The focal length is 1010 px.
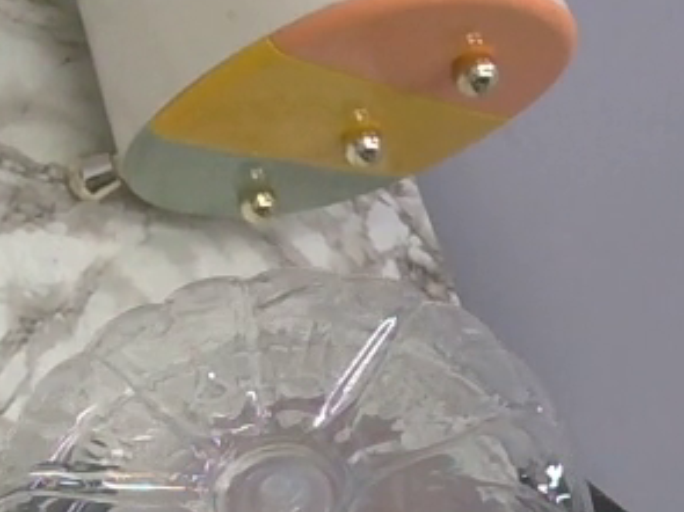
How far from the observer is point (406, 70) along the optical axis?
0.491 metres

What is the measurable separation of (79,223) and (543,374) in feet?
1.446

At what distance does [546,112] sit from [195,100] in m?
0.439

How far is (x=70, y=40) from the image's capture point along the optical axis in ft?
1.977

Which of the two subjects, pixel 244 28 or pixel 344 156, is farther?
pixel 344 156

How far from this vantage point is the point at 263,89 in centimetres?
46.7

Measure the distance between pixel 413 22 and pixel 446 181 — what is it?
1.453 feet

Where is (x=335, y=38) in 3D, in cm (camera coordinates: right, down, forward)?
(-0.3, -9.3, 44.4)

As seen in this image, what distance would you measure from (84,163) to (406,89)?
177mm

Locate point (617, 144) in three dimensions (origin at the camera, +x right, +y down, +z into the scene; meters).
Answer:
(0.218, -0.086, 0.801)

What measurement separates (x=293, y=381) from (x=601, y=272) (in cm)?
73.3

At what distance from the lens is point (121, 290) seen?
1.824 feet

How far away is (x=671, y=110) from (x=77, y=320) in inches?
19.14

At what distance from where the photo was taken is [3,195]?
519 millimetres

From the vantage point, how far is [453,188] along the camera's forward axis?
88.3 cm

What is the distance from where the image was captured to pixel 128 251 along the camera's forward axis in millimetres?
572

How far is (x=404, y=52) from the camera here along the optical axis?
1.554 feet

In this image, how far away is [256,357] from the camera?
0.373ft

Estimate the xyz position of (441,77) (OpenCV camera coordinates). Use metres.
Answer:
(0.050, -0.088, 0.512)
